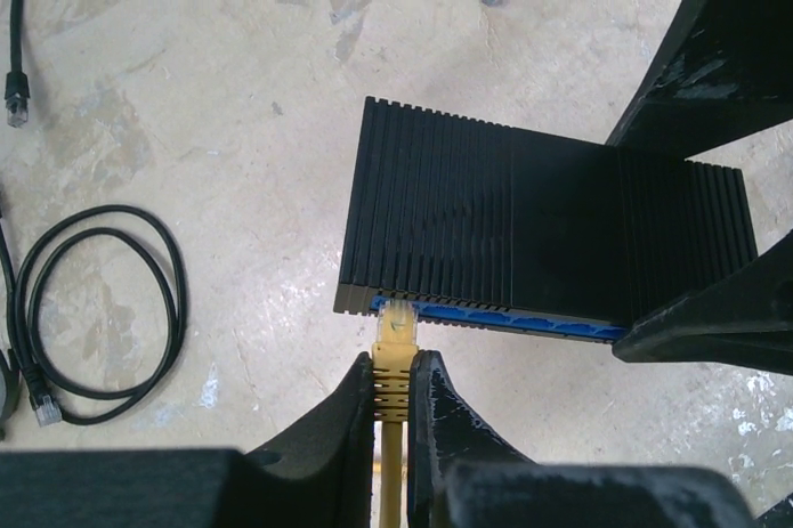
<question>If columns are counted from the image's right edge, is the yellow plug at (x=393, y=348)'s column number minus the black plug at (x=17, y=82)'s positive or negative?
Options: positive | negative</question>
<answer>negative</answer>
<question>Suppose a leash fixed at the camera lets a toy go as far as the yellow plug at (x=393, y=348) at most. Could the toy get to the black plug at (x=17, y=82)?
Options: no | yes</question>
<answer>no</answer>
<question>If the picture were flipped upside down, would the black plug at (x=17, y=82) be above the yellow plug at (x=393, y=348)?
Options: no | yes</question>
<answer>no</answer>
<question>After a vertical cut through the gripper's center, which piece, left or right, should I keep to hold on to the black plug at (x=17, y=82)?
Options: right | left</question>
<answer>left</answer>
